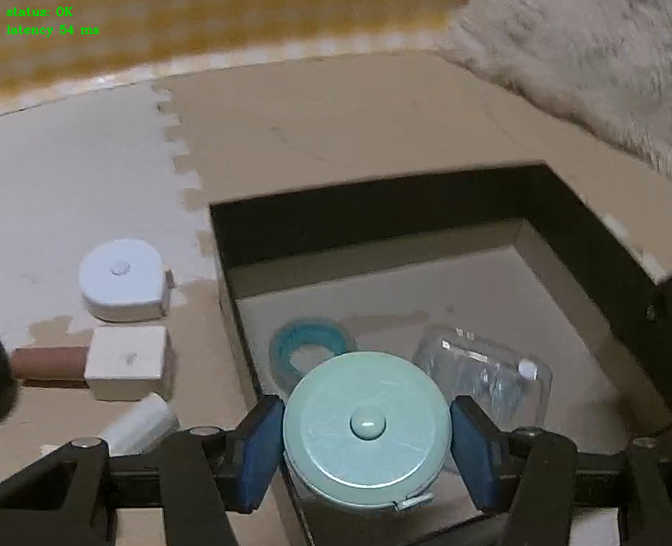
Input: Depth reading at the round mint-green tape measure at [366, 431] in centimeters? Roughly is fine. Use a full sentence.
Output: In this image, the depth of the round mint-green tape measure at [366, 431] is roughly 14 centimetres.
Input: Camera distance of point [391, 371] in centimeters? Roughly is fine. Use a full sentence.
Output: From the lens, point [391, 371] is about 15 centimetres away.
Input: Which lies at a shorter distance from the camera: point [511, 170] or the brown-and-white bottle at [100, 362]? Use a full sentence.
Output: Between point [511, 170] and the brown-and-white bottle at [100, 362], the one more in the foreground is the brown-and-white bottle at [100, 362].
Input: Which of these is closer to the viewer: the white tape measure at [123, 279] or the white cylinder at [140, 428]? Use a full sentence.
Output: Of the white tape measure at [123, 279] and the white cylinder at [140, 428], the shallower in depth is the white cylinder.
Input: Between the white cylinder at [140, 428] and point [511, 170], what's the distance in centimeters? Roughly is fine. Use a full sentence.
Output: The 3D distance between the white cylinder at [140, 428] and point [511, 170] comes to 24 centimetres.
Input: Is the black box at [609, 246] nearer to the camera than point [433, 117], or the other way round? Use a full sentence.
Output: In this photo, of point [433, 117] and the black box at [609, 246], the one closer to the camera is the black box at [609, 246].
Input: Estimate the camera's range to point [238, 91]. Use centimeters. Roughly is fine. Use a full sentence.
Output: The distance from the camera to point [238, 91] is 48 centimetres.
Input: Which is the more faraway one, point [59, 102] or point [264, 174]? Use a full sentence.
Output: Of the two, point [59, 102] and point [264, 174], the farther is point [59, 102].
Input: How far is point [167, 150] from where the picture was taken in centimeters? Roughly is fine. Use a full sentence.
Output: Measured from the camera, point [167, 150] is 40 centimetres away.
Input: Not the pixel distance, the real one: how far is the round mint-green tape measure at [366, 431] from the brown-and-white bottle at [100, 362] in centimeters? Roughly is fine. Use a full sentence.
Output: Taking depth into account, the round mint-green tape measure at [366, 431] and the brown-and-white bottle at [100, 362] are 16 centimetres apart.
